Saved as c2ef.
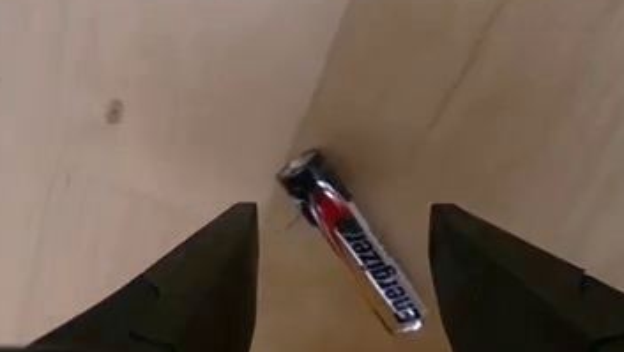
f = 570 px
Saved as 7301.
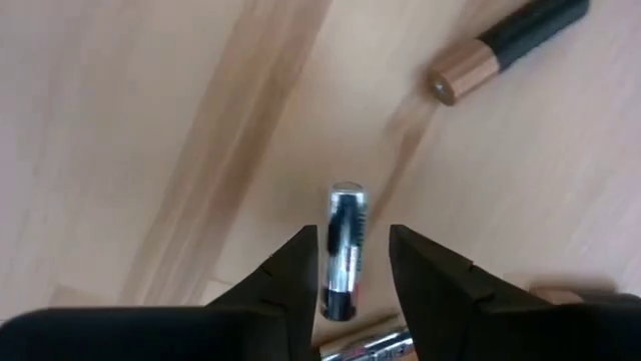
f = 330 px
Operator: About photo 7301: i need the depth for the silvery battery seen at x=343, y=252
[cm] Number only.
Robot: 10.6
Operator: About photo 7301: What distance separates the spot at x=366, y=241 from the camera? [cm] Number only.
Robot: 11.9
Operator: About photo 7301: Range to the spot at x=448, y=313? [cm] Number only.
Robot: 6.4
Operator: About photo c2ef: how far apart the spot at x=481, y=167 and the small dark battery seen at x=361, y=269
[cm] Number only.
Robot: 3.3
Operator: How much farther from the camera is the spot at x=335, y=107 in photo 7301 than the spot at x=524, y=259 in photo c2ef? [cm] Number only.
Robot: 2.3
